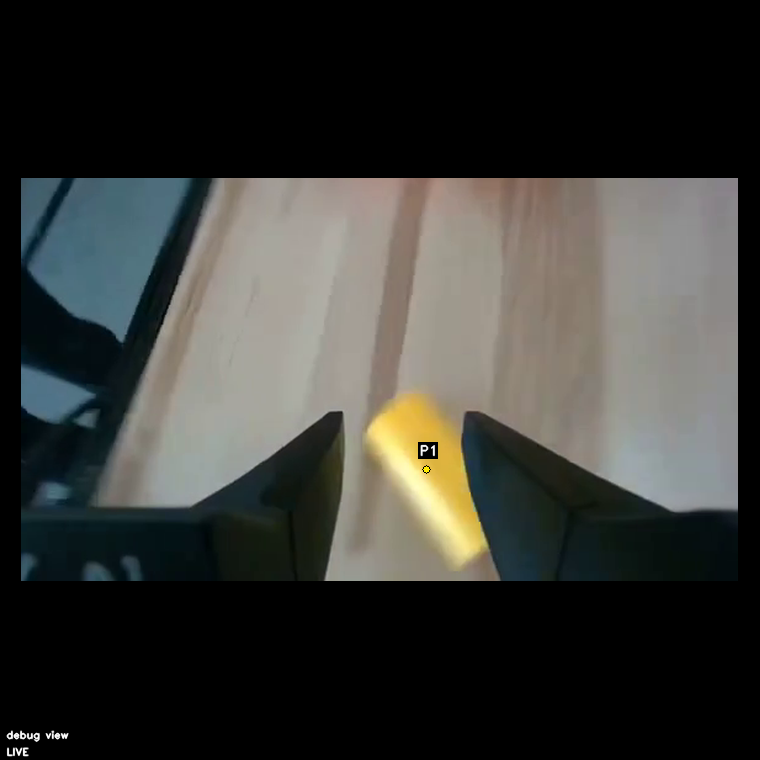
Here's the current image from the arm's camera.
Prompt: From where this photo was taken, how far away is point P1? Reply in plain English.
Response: Close to 15.1 centimetres.

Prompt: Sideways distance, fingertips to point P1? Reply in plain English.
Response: Approximately 1.2 centimetres right.

